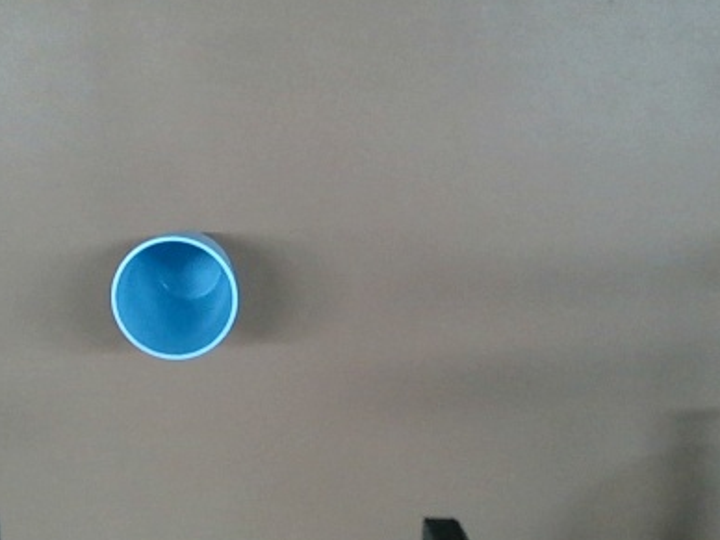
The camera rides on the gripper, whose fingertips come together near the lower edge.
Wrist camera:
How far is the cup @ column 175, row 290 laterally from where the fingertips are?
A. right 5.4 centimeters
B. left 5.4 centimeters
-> B. left 5.4 centimeters
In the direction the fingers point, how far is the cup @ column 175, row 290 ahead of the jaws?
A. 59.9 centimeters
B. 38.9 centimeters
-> B. 38.9 centimeters
